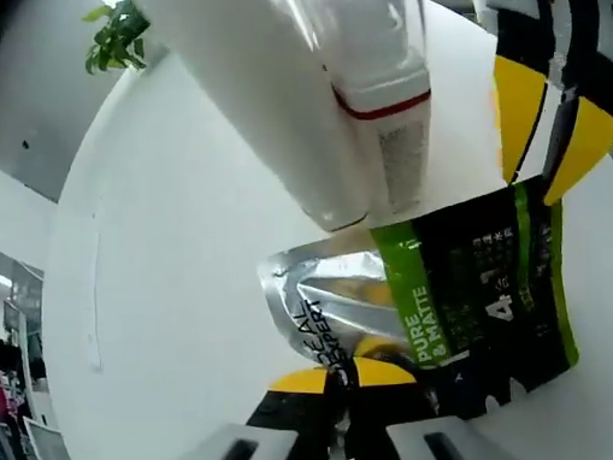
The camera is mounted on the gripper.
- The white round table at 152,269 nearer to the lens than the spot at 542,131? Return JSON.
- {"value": false}
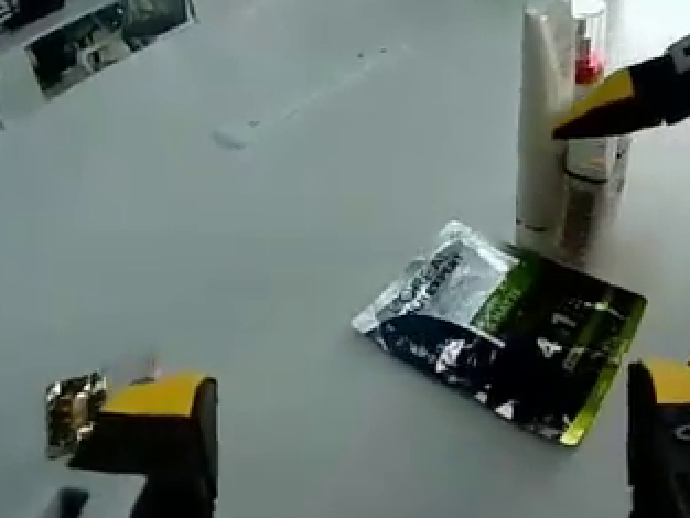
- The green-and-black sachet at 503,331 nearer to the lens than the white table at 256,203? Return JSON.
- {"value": true}
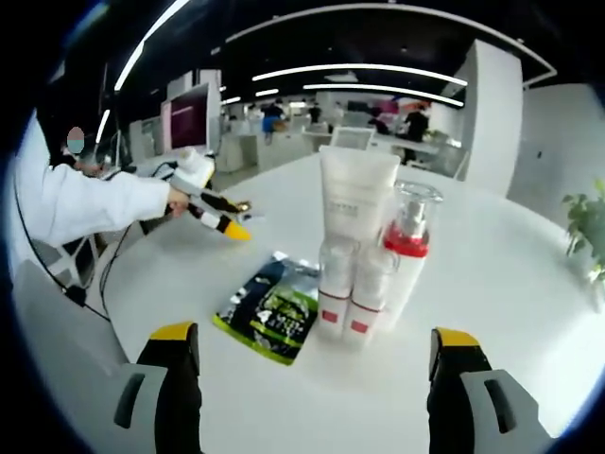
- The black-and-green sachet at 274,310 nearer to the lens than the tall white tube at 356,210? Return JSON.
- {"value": false}
